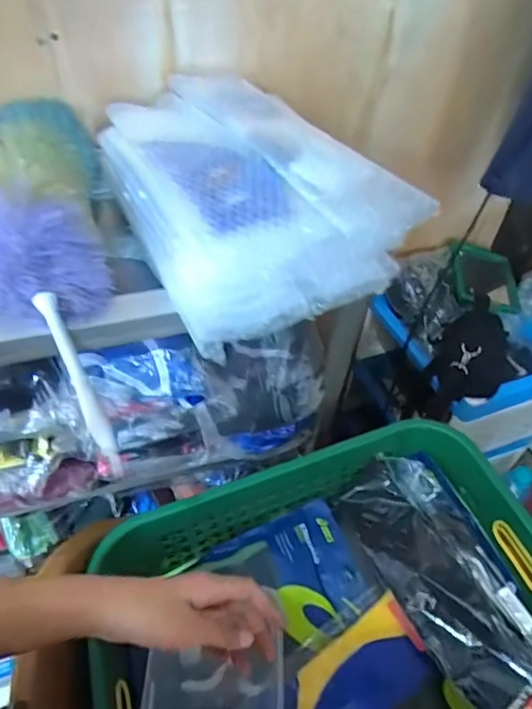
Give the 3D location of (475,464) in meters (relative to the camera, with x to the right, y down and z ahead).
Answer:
(0.293, 0.154, 0.680)

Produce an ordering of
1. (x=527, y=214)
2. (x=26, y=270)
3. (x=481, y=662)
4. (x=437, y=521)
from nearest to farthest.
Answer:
(x=26, y=270) → (x=481, y=662) → (x=437, y=521) → (x=527, y=214)

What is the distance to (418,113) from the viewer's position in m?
0.863

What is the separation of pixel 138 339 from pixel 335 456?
348mm

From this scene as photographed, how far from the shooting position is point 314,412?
731mm

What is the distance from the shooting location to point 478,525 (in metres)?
0.678

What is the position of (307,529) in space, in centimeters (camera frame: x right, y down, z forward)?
(6.0, 25.6, 70.9)

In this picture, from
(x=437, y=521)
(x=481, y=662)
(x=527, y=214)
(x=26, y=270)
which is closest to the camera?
(x=26, y=270)

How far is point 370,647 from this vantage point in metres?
0.603

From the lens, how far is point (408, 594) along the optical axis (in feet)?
2.050

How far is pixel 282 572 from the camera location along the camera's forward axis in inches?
26.44

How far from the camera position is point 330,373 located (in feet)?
2.318

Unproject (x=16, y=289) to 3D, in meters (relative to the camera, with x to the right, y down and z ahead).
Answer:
(-0.240, -0.063, 0.467)

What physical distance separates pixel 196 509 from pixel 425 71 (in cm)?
77.7

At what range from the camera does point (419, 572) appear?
628 mm

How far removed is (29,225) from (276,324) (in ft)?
0.868

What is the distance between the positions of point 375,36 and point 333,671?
855 millimetres

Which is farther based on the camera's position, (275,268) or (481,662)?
(481,662)

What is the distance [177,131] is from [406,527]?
615mm

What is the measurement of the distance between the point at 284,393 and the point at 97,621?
16.21 inches

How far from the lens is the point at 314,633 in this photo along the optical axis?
2.010 ft

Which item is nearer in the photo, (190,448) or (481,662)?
(481,662)
